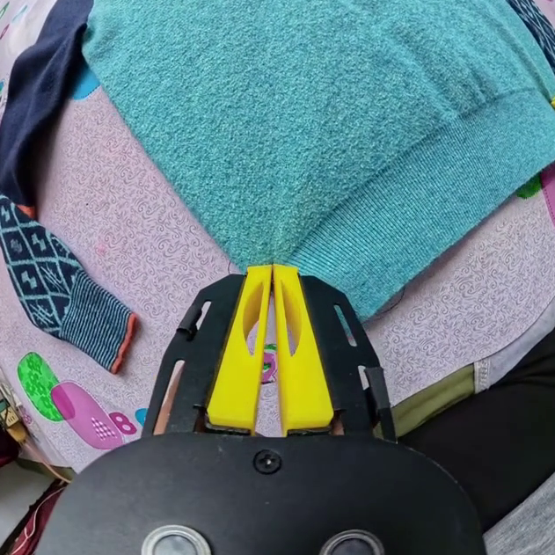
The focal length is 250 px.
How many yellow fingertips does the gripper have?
Two

Does the camera see the pink bed sheet at 125,215 from a shorter distance than point 72,425? Format: JSON
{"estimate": true}

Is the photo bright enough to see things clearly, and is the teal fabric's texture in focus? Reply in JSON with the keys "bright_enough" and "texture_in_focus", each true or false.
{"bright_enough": true, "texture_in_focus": true}

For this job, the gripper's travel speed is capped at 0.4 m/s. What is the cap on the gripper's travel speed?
The gripper's travel speed is capped at 0.4 m/s.

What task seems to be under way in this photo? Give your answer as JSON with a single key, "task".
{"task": "handling a garment laid out on a bed, possibly to fold it"}

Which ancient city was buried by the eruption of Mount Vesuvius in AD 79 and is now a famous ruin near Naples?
Pompeii

